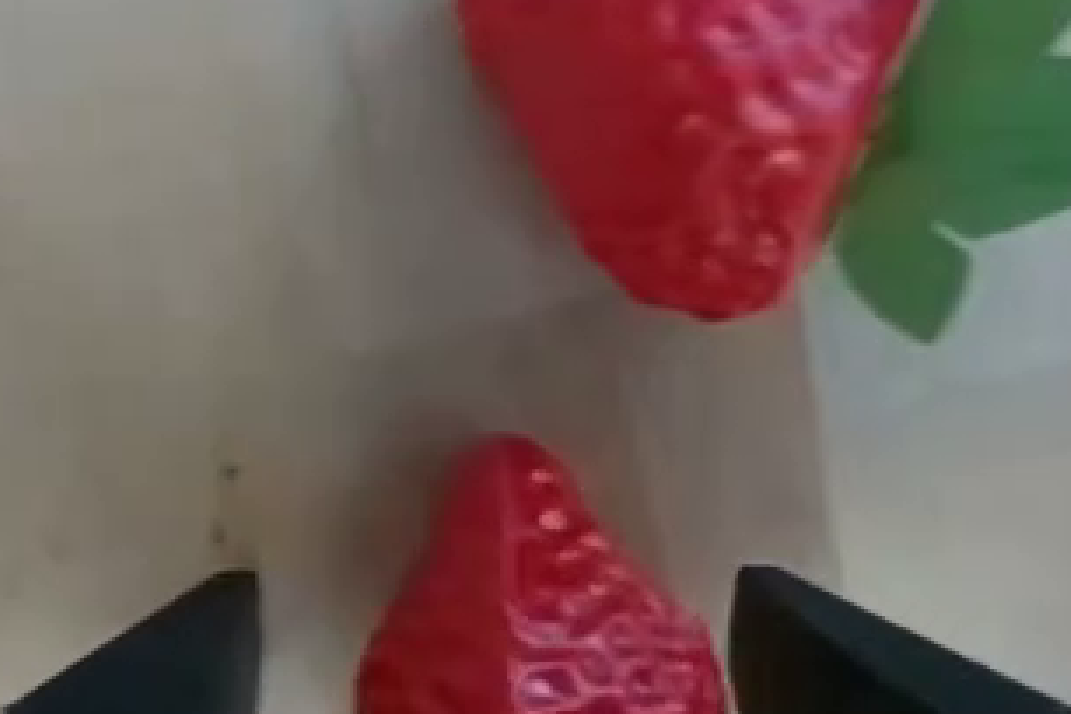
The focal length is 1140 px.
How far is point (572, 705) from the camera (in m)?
0.087
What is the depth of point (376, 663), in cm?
9.3
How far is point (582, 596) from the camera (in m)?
0.090
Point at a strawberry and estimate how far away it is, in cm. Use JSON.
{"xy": [684, 26], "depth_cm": 7.5}
